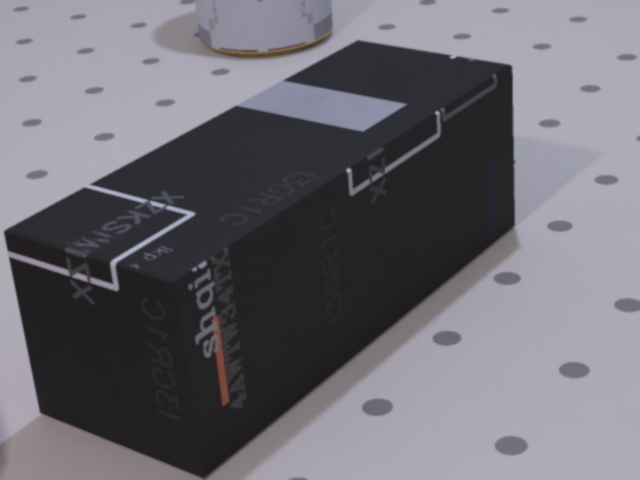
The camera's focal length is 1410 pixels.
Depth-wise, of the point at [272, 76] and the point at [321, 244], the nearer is the point at [321, 244].
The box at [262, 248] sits 42 centimeters from the camera.
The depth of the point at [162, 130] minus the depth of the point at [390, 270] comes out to 19 centimeters.
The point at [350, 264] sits 46 centimeters from the camera.
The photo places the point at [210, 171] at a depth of 45 centimeters.
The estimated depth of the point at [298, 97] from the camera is 51 centimeters.
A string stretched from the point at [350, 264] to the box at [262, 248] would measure 5 centimeters.
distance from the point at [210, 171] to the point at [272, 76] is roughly 28 centimeters
